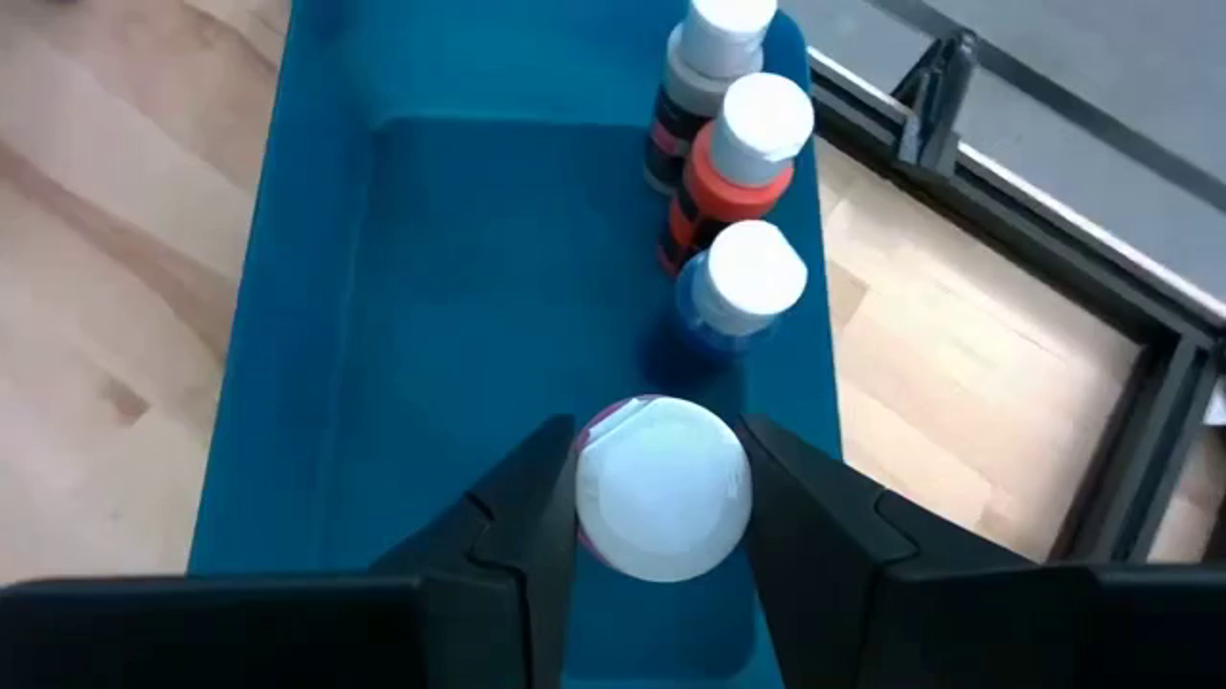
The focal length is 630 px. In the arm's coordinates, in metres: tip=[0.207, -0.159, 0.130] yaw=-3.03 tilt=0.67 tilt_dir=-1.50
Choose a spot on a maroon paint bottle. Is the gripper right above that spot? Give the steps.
Maroon paint bottle: at (661, 487)
Where the gripper would land: (669, 445)
Error right in the image ≈ -0.003 m
Error up in the image ≈ -0.008 m
Image right, in the arm's axes = (cos(yaw), sin(yaw)) = (cos(-3.03), sin(-3.03)) = (-0.994, -0.111)
Image up, in the arm's axes = (-sin(yaw), cos(yaw)) = (0.111, -0.994)
Move = error right · image right + error up · image up = -0.003 · (-0.994, -0.111) + (-0.008) · (0.111, -0.994) = (0.002, 0.008) m
Target = tip + move = (0.207, -0.159) + (0.002, 0.008) = (0.209, -0.151) m
Distance to move = √(0.002² + 0.008²) = 0.008 m
Lined up (within 0.02 m)? 0.008 < 0.02, so yes
